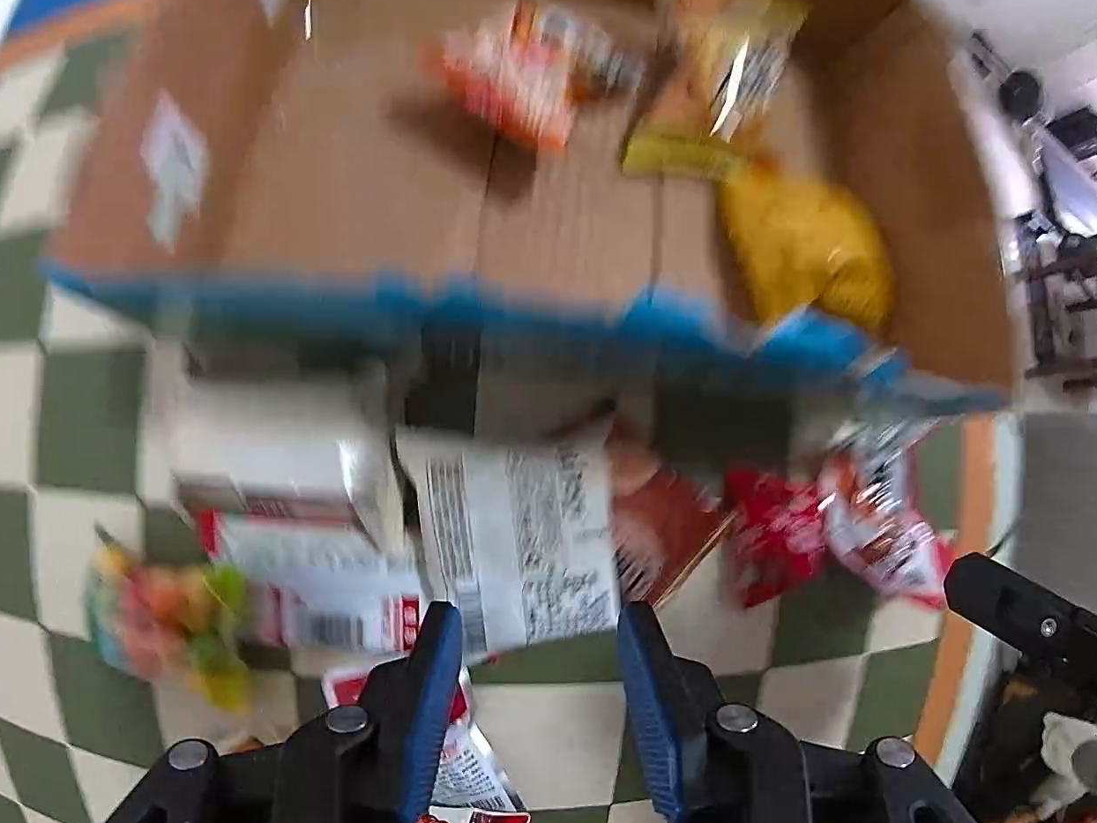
Turn this picture through a half turn: is the cardboard box at pixel [279, 167] then on the left or right of it? Right
In standard pixel coordinates, does the white printed packet at pixel [514, 526] have a smaller x-coordinate than the yellow packet at pixel [730, 32]? Yes
Which of the yellow packet at pixel [730, 32] or the white printed packet at pixel [514, 526] would come nearer the other if slid leftward in the camera's view? The yellow packet
